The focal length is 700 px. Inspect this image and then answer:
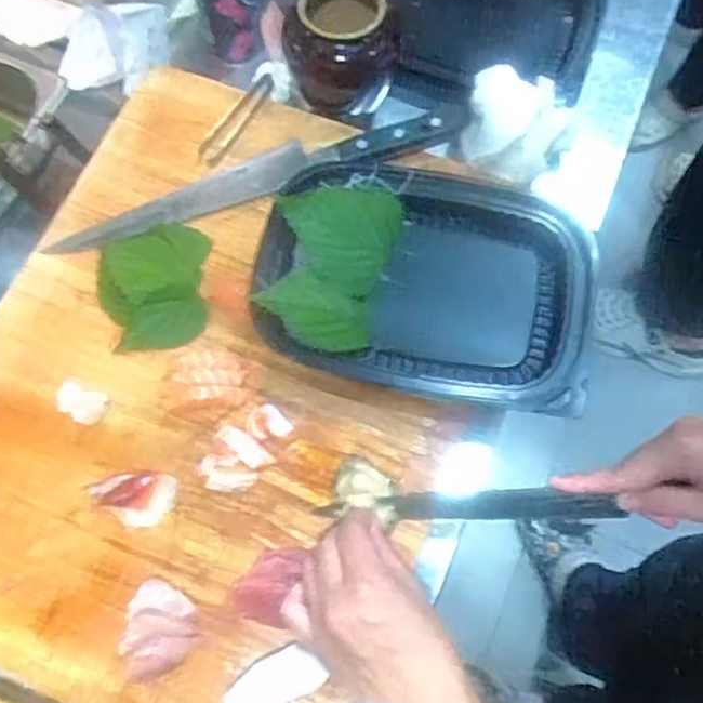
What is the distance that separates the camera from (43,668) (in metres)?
0.462

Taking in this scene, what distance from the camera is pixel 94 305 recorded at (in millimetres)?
551

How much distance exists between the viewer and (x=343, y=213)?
1.814 ft

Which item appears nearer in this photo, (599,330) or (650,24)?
(650,24)

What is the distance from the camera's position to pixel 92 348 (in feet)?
1.774

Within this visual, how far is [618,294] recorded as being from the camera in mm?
1425

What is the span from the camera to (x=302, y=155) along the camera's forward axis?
1.918ft

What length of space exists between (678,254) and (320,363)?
1173mm

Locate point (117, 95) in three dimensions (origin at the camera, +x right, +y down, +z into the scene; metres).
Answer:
(-0.221, -0.242, 0.665)

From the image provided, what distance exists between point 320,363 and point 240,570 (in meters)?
0.156

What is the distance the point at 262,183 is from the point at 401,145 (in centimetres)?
11.8

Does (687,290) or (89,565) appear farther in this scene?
(687,290)

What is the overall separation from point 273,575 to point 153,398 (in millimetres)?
163

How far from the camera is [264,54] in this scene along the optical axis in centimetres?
67.1

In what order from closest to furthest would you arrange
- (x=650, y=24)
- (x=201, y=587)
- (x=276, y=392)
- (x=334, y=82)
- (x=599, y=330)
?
(x=201, y=587)
(x=276, y=392)
(x=334, y=82)
(x=650, y=24)
(x=599, y=330)

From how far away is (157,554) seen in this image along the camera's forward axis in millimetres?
489

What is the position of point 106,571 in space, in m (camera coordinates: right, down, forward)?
(-0.169, 0.152, 0.484)

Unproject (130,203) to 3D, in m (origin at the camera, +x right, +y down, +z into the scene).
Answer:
(-0.184, -0.123, 0.585)

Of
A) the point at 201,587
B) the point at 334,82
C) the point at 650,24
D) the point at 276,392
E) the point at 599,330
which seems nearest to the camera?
the point at 201,587

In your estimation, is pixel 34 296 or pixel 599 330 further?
pixel 599 330

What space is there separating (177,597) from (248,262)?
0.846 feet

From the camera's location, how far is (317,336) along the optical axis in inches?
20.55

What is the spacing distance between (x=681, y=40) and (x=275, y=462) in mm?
1387
